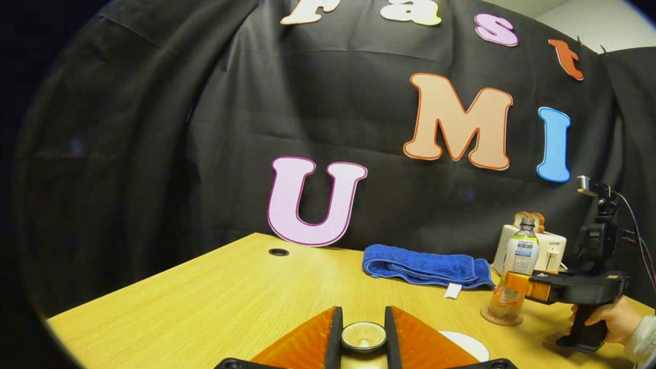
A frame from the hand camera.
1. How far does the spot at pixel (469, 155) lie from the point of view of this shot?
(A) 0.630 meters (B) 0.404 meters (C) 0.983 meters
(A)
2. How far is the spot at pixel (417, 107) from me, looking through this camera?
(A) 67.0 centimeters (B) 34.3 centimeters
(A)
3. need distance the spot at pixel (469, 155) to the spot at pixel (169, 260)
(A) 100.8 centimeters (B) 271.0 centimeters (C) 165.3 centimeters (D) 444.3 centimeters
(A)
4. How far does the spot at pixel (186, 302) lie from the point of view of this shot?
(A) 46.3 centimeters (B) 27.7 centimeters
(B)
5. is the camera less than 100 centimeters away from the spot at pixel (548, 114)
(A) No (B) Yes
(B)
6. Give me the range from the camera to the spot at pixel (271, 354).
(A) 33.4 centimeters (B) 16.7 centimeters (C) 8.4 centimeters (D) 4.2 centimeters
(C)
